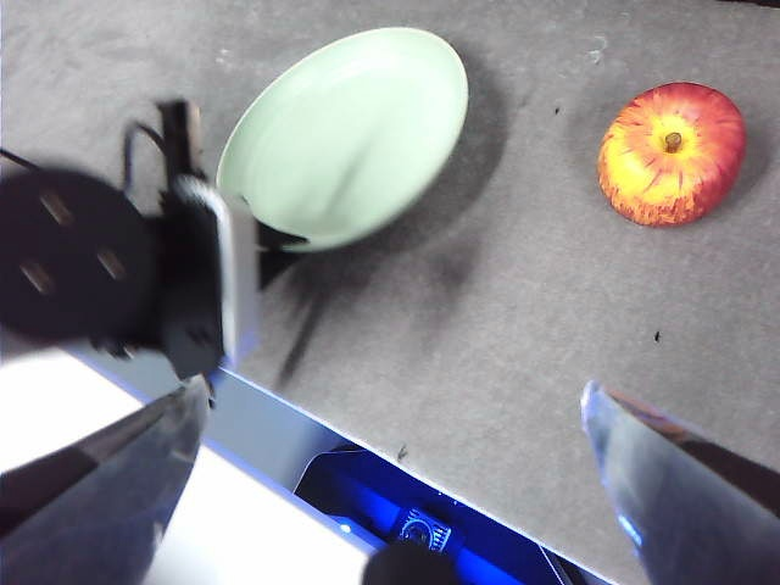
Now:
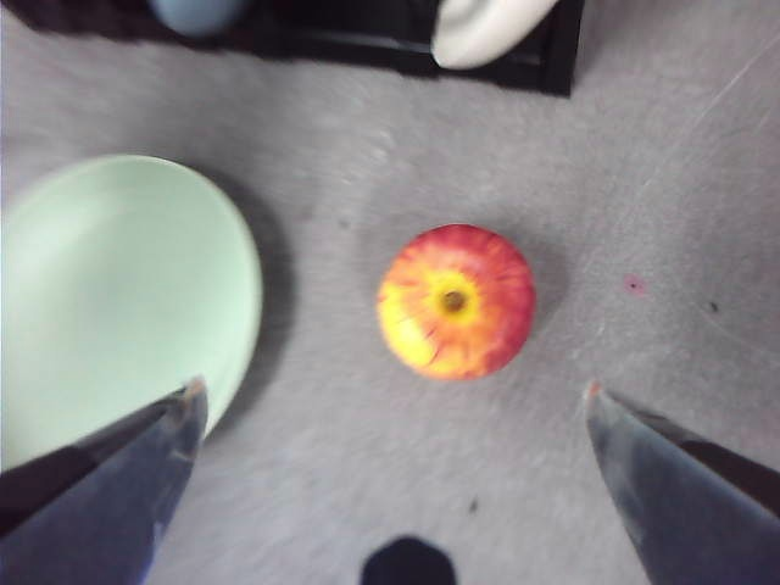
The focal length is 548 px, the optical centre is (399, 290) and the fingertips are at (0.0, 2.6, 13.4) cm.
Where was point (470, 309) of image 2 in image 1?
[688, 146]
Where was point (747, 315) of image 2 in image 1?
out of view
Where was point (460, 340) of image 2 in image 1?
[676, 170]
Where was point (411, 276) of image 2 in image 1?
[637, 118]
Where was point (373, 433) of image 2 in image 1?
[569, 274]
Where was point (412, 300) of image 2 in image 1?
[636, 137]
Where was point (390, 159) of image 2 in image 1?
[604, 58]
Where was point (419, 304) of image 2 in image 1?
[642, 140]
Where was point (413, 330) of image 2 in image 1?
[634, 161]
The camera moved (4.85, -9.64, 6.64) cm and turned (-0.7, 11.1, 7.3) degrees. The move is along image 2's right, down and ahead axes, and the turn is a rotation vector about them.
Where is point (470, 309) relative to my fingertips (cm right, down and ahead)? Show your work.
Match in image 1: (688, 146)
Lens distortion: small
With the camera's turn undone = (688, 146) rotated by (0.7, -11.1, -7.3) degrees = (546, 123)
Shift in y = 123 − 309 = -186 px
Pixels from centre = 123 − 290 = -167 px
Depth = (focal length × move down − pixels from centre × move ahead) / shift = (548 × (-9.64) − (-167) × 6.64) / (-186) = (-5282.72 − (-1108.88)) / (-186) = -4173.84 / (-186) = 22.4 cm
Right of the camera = (x − centre x) × depth / focal length = (470 − 399) × 22.4 / 548 = 2.9 cm
Down from the camera = (y − centre y) × depth / focal length = (309 − 290) × 22.4 / 548 = 0.8 cm
Offset = (right, down, depth) − fingertips = (2.9, 0.8, 22.4) − (0.0, 2.6, 13.4) = (2.9, -1.8, 9.0) cm
Is that point where the fingertips would close? no
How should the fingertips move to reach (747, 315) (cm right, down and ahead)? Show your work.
Match in image 1: out of view, so can't triangulate
Depth ≈ 26.0 cm
Right of the camera = (x − centre x) × depth / focal length = (747 − 399) × 26.0 / 548 = 16.5 cm
Down from the camera = (y − centre y) × depth / focal length = (315 − 290) × 26.0 / 548 = 1.2 cm
Offset = (right, down, depth) − fingertips = (16.5, 1.2, 26.0) − (0.0, 2.6, 13.4) = (16.5, -1.4, 12.6) cm
Is that point where the fingertips would close? no
